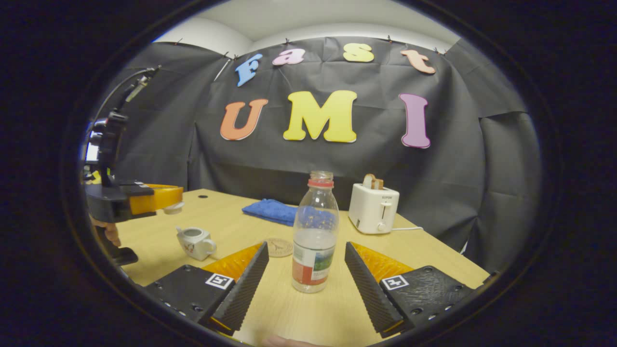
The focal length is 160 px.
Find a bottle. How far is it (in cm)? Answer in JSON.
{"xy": [315, 223], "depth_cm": 19.3}
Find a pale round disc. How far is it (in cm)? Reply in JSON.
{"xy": [279, 246], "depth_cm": 37.4}
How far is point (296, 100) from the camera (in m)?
0.73
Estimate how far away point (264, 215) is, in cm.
56.0
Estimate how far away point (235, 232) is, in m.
0.42
